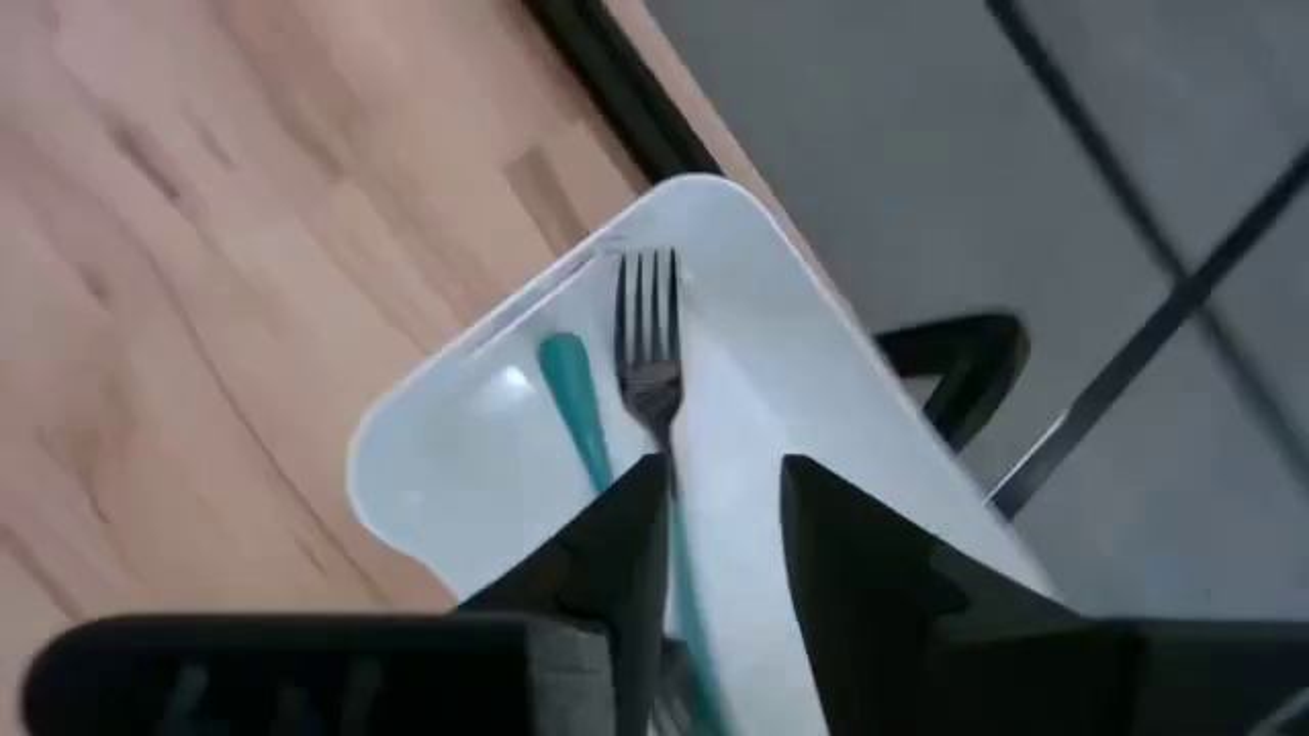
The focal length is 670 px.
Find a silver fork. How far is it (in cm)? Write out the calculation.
Position in the image: (647, 346)
Edges: (619, 374), (680, 371)
Span in the image = sqrt((680 - 619)^2 + (374 - 371)^2) = 61 px
Actual span: about 2.4 cm
Distance = focal length * actual span / span in the image = 670 * 2.4 / 61 = 26.4 cm
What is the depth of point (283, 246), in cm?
23.2
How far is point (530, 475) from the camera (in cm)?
24.6
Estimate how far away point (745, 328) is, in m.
0.247
